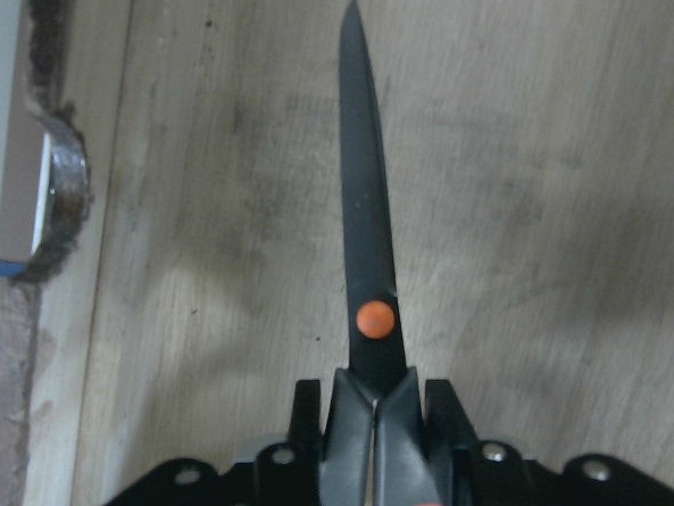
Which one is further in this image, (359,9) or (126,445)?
(126,445)

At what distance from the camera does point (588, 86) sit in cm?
17.4

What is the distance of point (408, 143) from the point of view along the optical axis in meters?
0.177

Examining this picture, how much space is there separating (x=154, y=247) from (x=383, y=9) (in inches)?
4.22

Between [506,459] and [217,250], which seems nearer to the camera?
[506,459]

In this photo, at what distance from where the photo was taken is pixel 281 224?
182 millimetres

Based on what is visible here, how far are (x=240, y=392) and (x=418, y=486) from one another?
77mm

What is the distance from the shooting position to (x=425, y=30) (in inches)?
6.78

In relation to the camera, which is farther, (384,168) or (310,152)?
(310,152)

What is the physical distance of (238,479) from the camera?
113mm

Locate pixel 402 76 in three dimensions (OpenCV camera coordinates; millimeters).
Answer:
(22, -58, 174)

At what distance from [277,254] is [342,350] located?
4.1cm

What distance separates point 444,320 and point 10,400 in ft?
0.427

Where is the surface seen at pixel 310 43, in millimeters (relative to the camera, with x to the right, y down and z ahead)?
(-9, -69, 174)

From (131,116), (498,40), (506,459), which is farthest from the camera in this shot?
(498,40)

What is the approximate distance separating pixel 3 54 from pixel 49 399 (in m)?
0.100

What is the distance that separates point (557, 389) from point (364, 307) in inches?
3.65

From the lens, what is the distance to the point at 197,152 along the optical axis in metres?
0.180

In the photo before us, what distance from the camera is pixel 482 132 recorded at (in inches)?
6.92

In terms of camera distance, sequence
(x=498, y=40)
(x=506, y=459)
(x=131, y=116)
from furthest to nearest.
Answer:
1. (x=498, y=40)
2. (x=131, y=116)
3. (x=506, y=459)

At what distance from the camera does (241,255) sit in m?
0.184

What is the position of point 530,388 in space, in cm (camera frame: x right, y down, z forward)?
(6.8, 4.8, 18.6)

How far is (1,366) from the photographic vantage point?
126mm
